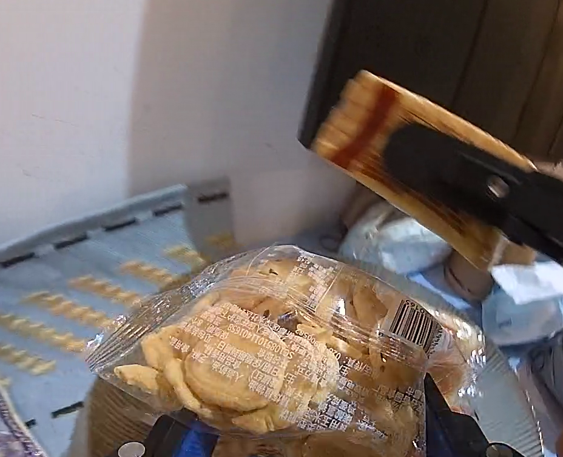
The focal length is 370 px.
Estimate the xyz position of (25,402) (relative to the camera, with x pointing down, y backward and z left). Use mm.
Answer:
(116, -203, 192)

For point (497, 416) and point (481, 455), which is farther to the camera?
point (497, 416)

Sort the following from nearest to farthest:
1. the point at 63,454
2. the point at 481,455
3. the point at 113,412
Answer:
the point at 481,455
the point at 113,412
the point at 63,454

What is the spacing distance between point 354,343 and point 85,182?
0.263 m

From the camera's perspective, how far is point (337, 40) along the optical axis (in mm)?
213

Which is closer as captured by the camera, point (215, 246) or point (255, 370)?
point (255, 370)

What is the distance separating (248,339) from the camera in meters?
0.093

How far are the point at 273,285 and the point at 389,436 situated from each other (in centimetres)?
5.4

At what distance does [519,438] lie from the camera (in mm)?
178

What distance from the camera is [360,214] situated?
448 millimetres

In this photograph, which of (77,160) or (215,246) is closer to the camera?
(77,160)

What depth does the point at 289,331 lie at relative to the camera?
3.81 inches

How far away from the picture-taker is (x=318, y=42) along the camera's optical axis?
0.329m

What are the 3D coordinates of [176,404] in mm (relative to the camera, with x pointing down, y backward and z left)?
(43, -83, 27)

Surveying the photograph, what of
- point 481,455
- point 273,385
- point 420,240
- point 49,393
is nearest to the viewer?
point 481,455

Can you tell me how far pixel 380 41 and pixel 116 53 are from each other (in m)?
0.188

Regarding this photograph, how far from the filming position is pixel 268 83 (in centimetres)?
32.8

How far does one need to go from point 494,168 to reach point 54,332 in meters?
0.289

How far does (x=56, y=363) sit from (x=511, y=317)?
0.418 m

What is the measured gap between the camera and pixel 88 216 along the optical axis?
23.8 centimetres

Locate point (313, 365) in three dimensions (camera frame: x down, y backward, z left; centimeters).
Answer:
(3.5, -9.0, -0.8)

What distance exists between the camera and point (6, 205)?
0.237m

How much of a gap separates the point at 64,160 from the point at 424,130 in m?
0.263
